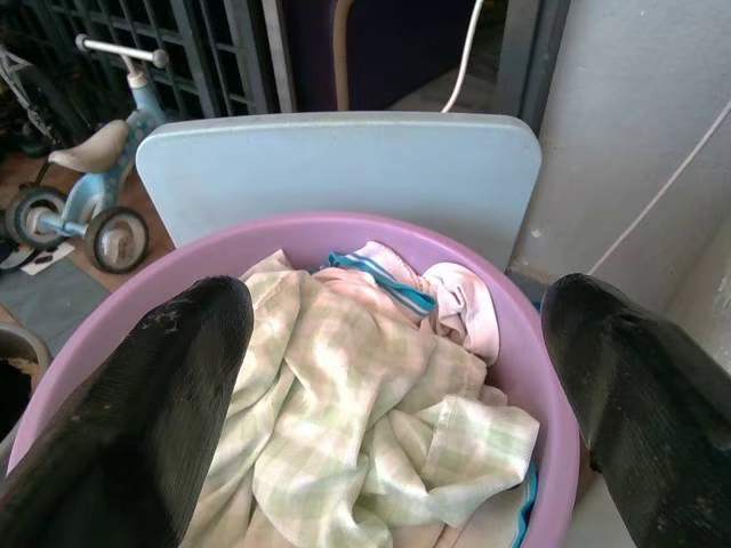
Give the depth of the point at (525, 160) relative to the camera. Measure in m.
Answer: roughly 0.416 m
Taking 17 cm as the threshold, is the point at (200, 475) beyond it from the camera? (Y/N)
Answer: N
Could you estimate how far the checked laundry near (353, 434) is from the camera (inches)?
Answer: roughly 10.4 in
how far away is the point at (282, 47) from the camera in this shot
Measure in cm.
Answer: roughly 124.2 cm
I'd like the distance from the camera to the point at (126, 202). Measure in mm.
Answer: roughly 1380 mm
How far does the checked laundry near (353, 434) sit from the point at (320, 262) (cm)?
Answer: roughly 19.9 cm
